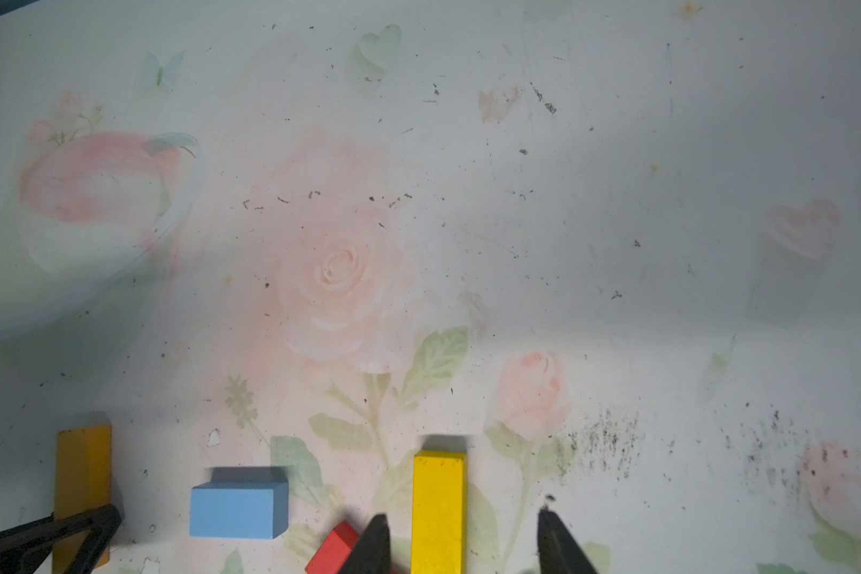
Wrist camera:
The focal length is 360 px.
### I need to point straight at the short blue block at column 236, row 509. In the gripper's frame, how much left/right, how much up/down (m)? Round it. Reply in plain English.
To center the short blue block at column 236, row 509 on the tool axis, the gripper moves 0.14 metres to the left and 0.12 metres down.

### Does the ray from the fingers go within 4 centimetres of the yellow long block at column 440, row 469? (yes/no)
No.

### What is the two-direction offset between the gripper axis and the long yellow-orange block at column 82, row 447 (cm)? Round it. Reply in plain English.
In the end effector's frame, pointing the fingers straight at the long yellow-orange block at column 82, row 447 calls for a shift of 26 centimetres to the left and 10 centimetres down.

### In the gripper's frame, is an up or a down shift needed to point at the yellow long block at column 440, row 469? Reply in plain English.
In the gripper's frame, pointing straight at the yellow long block at column 440, row 469 requires the gripper to move down.

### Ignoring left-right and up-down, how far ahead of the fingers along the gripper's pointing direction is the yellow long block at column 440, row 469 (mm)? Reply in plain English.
Along where the gripper points, the separation between its tips and the yellow long block at column 440, row 469 is 88 millimetres.

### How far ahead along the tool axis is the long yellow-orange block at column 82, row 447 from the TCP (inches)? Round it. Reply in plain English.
The approach depth from the fingertips to the long yellow-orange block at column 82, row 447 is about 5 inches.

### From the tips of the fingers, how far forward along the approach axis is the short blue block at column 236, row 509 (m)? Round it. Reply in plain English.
The fingertips would draw level with the short blue block at column 236, row 509 after a forward move of 0.09 metres.

